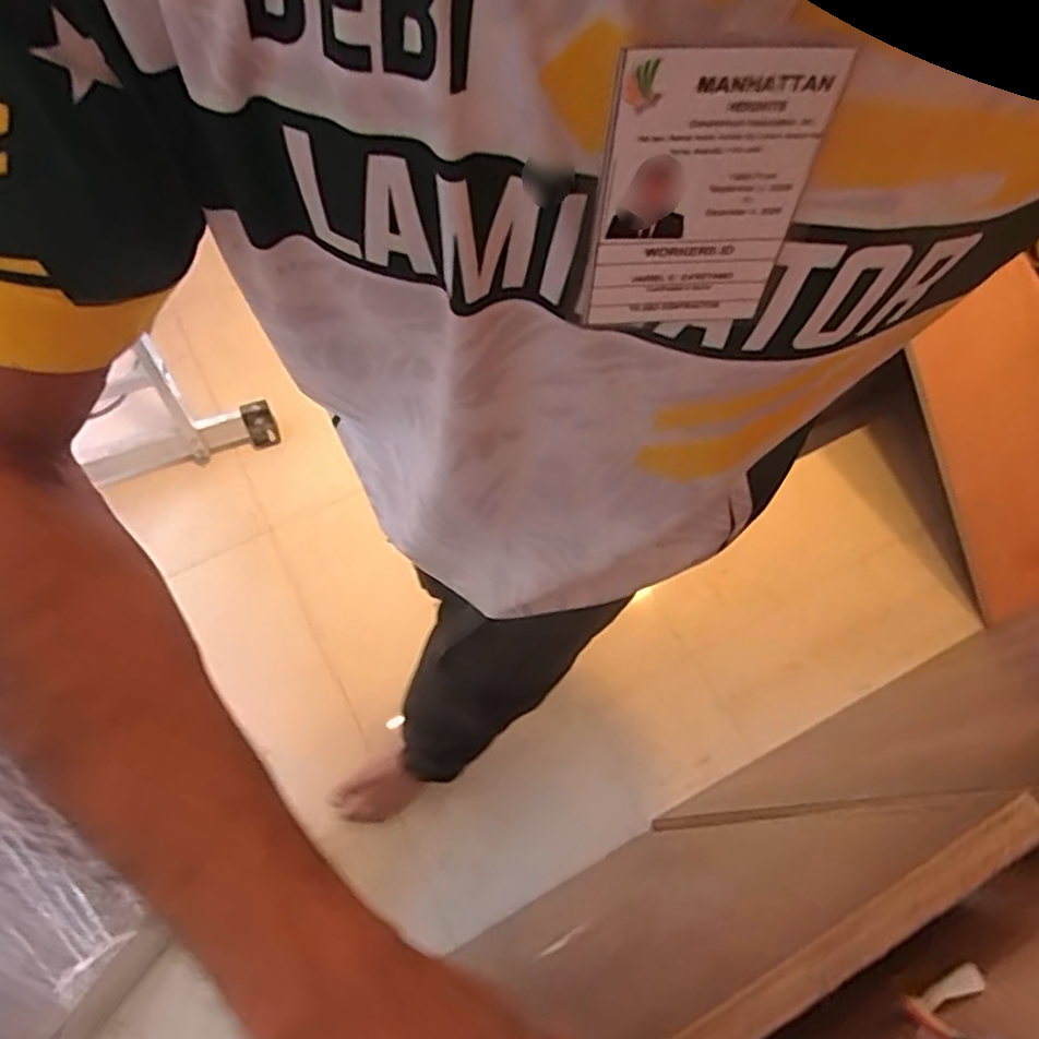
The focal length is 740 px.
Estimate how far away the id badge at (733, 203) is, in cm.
20.7
